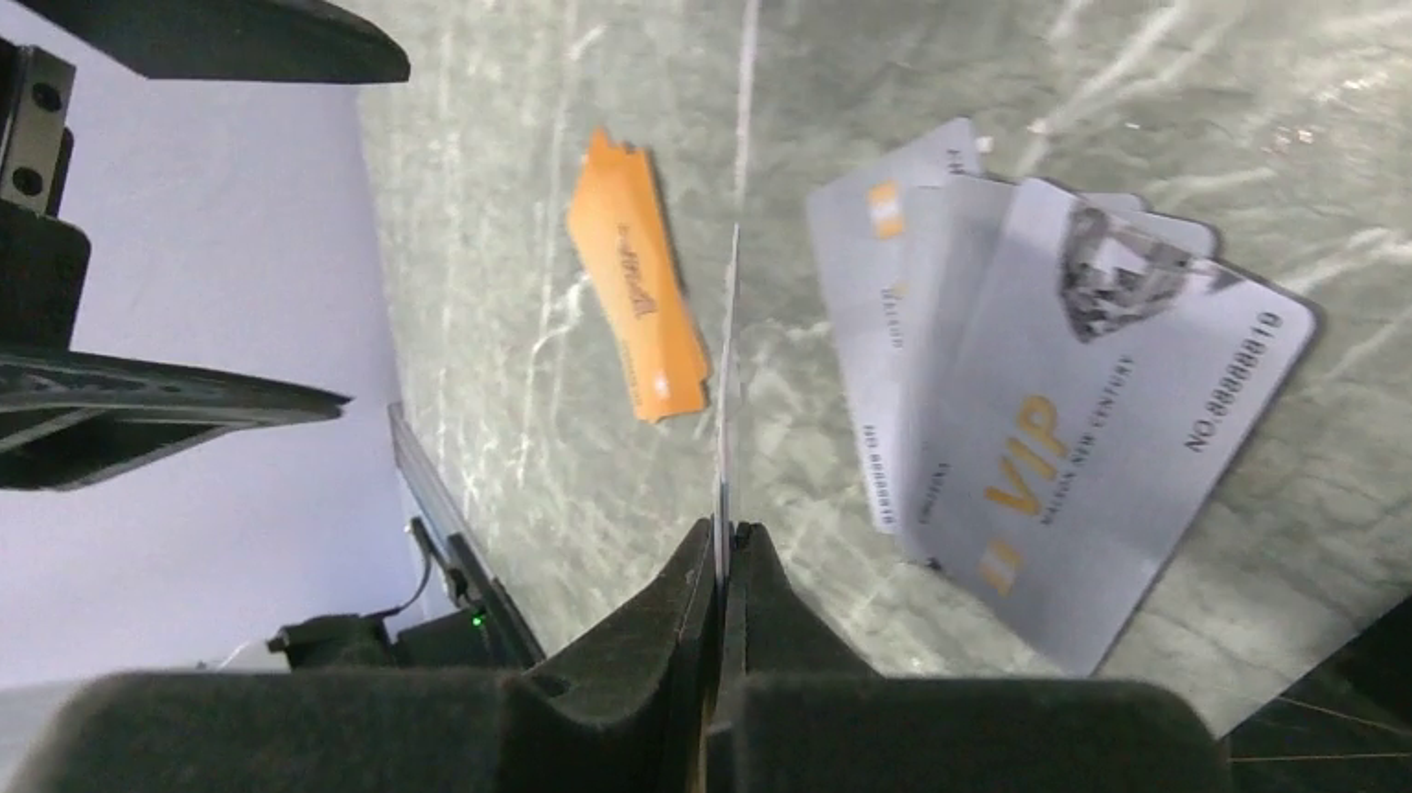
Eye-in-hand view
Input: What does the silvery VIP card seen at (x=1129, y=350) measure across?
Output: 5.5 centimetres
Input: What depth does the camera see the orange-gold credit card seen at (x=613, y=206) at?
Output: 27.8 centimetres
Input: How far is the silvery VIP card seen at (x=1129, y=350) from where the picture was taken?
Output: 13.5 centimetres
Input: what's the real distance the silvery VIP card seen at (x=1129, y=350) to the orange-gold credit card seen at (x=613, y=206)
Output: 19.4 centimetres
